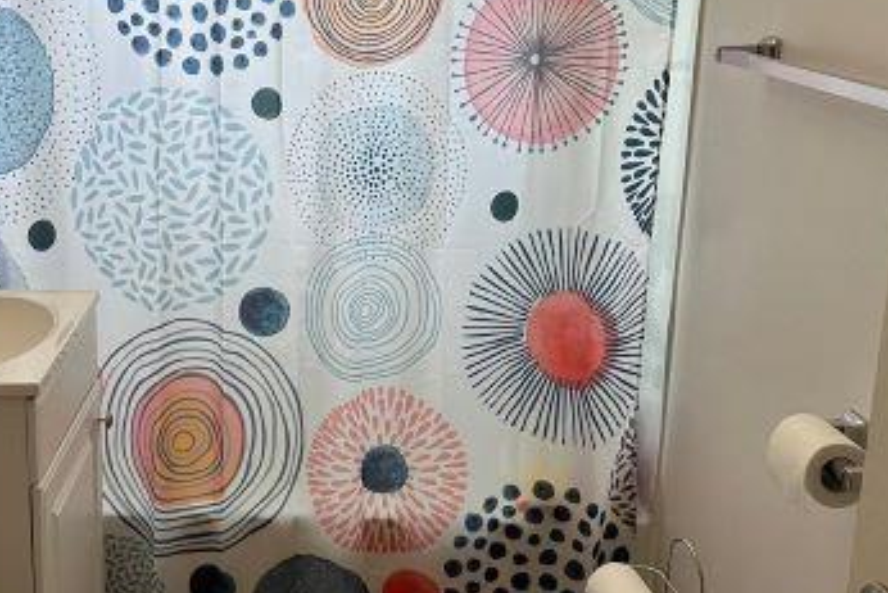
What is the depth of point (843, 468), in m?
1.26
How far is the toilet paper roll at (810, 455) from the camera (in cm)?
127.8
